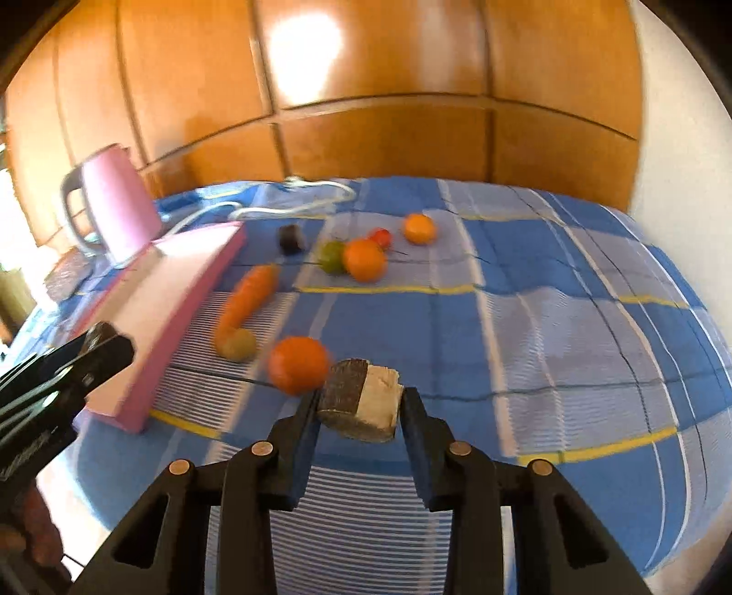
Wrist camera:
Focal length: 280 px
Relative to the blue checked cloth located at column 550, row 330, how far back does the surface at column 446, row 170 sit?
around 26.8 centimetres
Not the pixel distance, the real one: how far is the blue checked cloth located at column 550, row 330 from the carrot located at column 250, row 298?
around 25.1 centimetres
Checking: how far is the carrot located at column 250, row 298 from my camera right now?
around 23.7 centimetres
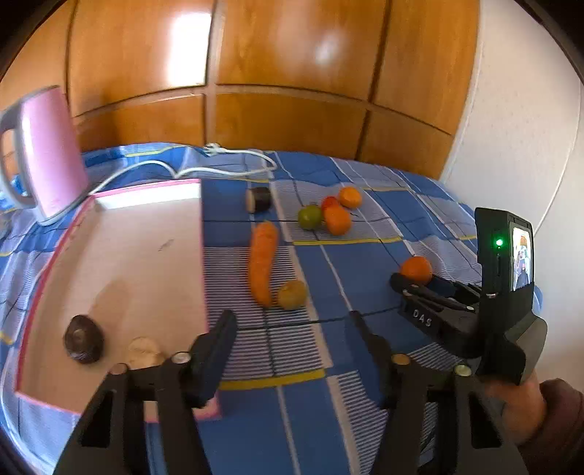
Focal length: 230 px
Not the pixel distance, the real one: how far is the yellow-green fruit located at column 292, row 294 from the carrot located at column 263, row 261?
around 4.4 centimetres
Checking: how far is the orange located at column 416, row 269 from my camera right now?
around 21.6 centimetres
